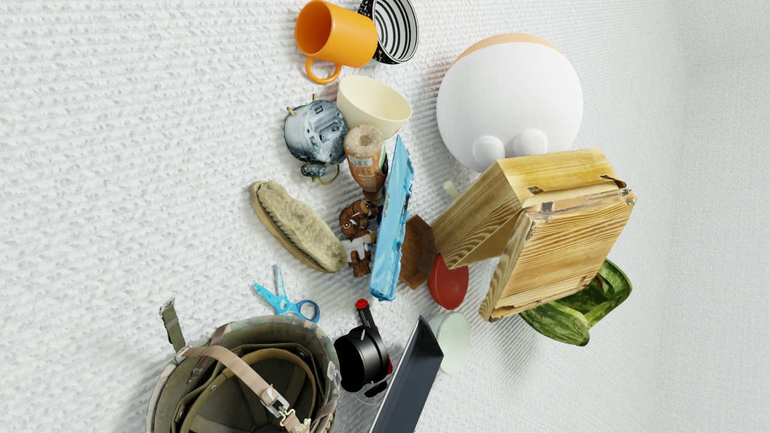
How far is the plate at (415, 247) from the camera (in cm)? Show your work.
Opposite edges: (420, 217), (413, 290)
True size ≈ 13.1 cm
Size in the image = √((420 − 413)² + (290 − 217)²) = 73 px
Focal length ≈ 550 px
Depth = focal length × true size ÷ size in the image = 550 × 13.1 ÷ 73 = 98.7 cm
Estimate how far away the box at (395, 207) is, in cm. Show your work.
Opposite edges: (403, 143), (379, 300)
True size ≈ 24.5 cm
Size in the image = √((403 − 379)² + (300 − 143)²) = 159 px
Depth = focal length × true size ÷ size in the image = 550 × 24.5 ÷ 159 = 84.7 cm
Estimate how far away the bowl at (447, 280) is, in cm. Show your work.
Opposite edges: (464, 265), (448, 310)
True size ≈ 9.1 cm
Size in the image = √((464 − 448)² + (310 − 265)²) = 48 px
Depth = focal length × true size ÷ size in the image = 550 × 9.1 ÷ 48 = 104.3 cm
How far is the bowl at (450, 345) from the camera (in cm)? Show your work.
Opposite edges: (444, 312), (460, 371)
True size ≈ 11.5 cm
Size in the image = √((460 − 444)² + (371 − 312)²) = 61 px
Depth = focal length × true size ÷ size in the image = 550 × 11.5 ÷ 61 = 103.7 cm
